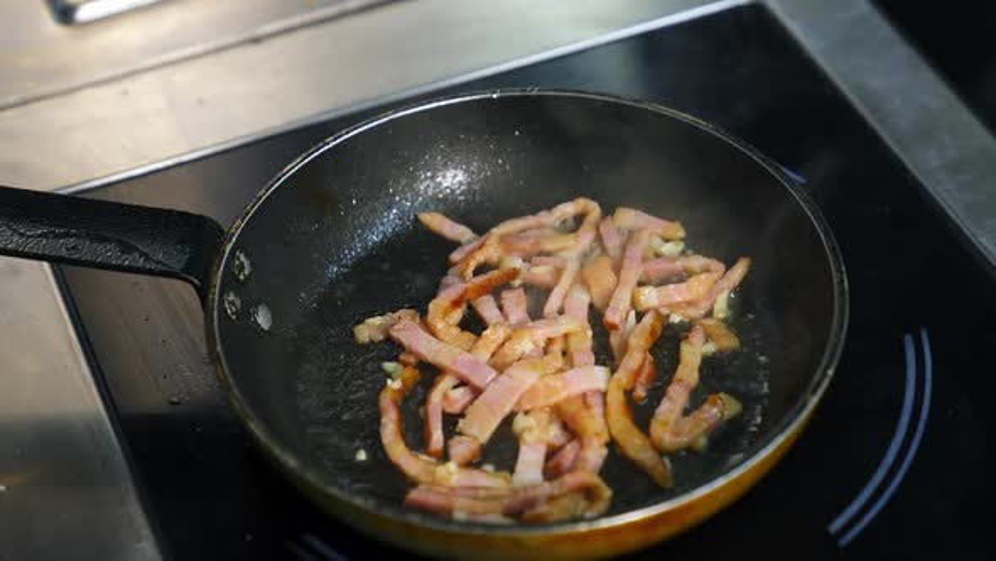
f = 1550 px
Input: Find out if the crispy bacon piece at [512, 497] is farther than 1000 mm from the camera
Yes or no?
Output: No.
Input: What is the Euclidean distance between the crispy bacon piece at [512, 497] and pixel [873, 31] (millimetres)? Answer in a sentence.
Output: I get 371 mm.
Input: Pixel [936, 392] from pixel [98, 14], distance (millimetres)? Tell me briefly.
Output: Best guess: 503 mm.
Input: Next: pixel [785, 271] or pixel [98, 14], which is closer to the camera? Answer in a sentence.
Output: Pixel [785, 271] is in front.
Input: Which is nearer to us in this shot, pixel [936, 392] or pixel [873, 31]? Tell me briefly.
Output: Going with pixel [936, 392].
